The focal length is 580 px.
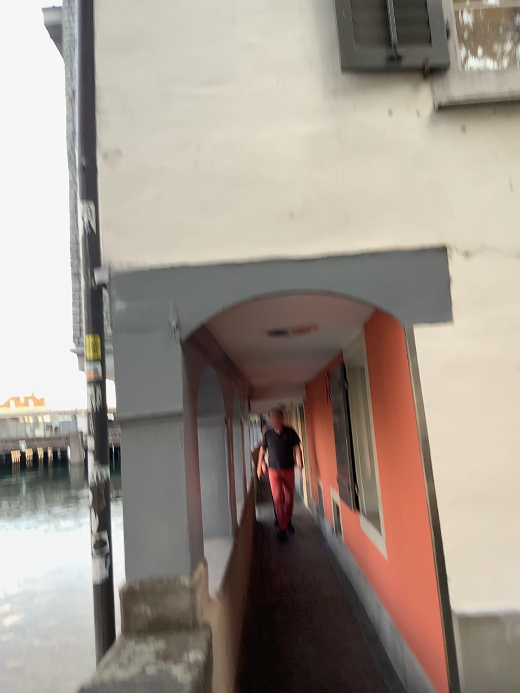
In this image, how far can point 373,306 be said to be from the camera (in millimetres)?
2840

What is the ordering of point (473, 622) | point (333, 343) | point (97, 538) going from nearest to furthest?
point (473, 622), point (97, 538), point (333, 343)

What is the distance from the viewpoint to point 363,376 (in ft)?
15.4

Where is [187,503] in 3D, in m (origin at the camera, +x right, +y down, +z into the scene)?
(-0.35, 0.75, 2.71)

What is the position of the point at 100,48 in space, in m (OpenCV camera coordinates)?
(-0.82, -1.51, 2.96)

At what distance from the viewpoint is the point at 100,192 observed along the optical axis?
9.43 ft

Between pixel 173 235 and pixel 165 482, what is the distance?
1.18 metres

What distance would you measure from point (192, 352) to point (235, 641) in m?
1.69

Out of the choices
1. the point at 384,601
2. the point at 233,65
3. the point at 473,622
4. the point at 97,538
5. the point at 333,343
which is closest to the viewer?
the point at 473,622

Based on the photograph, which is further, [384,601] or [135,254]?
[384,601]

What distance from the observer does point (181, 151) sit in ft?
9.45

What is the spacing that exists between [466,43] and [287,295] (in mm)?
1787

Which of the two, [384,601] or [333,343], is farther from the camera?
[333,343]

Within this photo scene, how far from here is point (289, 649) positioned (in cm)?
396

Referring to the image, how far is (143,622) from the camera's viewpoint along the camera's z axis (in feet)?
8.20

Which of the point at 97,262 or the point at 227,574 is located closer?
the point at 97,262

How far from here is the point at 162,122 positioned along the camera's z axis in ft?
9.51

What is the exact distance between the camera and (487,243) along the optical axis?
2764 millimetres

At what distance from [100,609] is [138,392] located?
1015 mm

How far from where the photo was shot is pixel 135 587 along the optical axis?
8.58 feet

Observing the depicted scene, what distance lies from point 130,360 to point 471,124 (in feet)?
6.63

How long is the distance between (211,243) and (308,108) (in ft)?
2.74

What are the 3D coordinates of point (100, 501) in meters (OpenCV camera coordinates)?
(-0.77, 0.74, 2.75)
